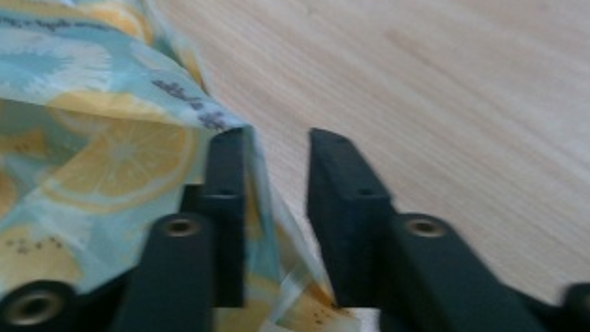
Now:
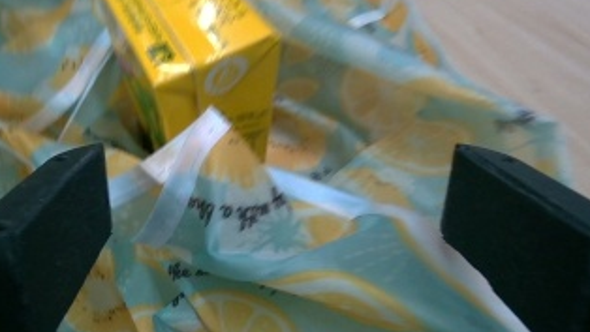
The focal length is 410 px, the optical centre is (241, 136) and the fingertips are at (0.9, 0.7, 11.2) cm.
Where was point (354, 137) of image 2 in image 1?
[33, 168]
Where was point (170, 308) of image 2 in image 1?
out of view
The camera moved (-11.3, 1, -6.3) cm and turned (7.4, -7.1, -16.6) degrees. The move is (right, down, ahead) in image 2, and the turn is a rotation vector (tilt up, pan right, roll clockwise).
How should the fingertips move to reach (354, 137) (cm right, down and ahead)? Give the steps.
Match in image 1: (33, 168)
Lens distortion: small
Corrected for the turn = (33, 168) rotated by (-7.4, 7.1, 16.6) degrees = (83, 167)
Disparity in x = 83 − 354 = -271 px
Pixels from centre = 83 − 241 = -158 px
Depth = (focal length × move right − pixels from centre × move ahead) ÷ disparity = (410 × (-11.3) − (-158) × (-6.3)) ÷ (-271) = (-4633 − 995.4) ÷ (-271) = -5628.4 ÷ (-271) = 20.8 cm
Right of the camera = (x − centre x) × depth ÷ focal length = (354 − 241) × 20.8 ÷ 410 = 5.7 cm
Down from the camera = (y − centre y) × depth ÷ focal length = (137 − 136) × 20.8 ÷ 410 = 0.1 cm
From the fingertips = (right, down, depth) − fingertips = (5.7, 0.1, 20.8) − (0.9, 0.7, 11.2) = (4.8, -0.6, 9.6) cm
If I closed now, would that point be between the fingertips? no
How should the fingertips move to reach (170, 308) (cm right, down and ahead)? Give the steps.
Match in image 1: out of view, so can't triangulate
Estimated depth ≈ 13.2 cm
Right of the camera = (x − centre x) × depth ÷ focal length = (170 − 241) × 13.2 ÷ 410 = -2.3 cm
Down from the camera = (y − centre y) × depth ÷ focal length = (308 − 136) × 13.2 ÷ 410 = 5.5 cm
From the fingertips = (right, down, depth) − fingertips = (-2.3, 5.5, 13.2) − (0.9, 0.7, 11.2) = (-3.2, 4.8, 2.0) cm
If I closed now, would that point be between the fingertips? no
